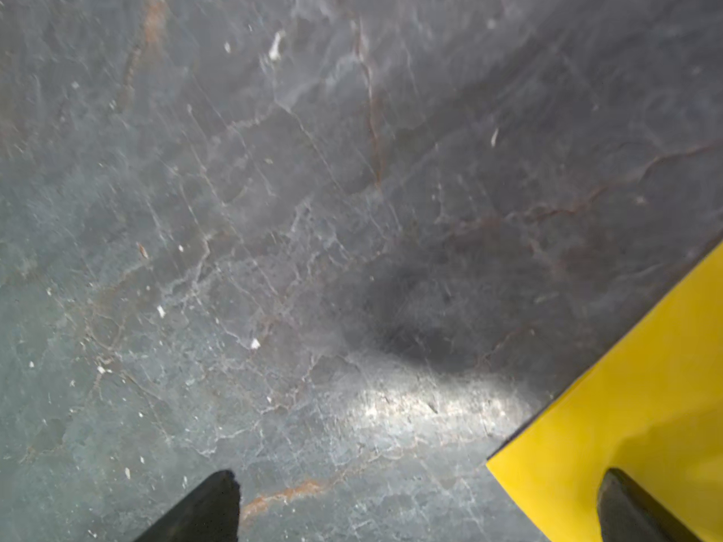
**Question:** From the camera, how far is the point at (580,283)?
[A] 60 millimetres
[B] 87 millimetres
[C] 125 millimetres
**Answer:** B

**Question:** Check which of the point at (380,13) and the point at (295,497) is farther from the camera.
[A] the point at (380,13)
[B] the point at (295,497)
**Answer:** B

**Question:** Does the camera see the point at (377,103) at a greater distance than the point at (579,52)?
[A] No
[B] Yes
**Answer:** B

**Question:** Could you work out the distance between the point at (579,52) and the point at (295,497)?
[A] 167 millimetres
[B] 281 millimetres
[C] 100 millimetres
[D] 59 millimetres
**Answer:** A

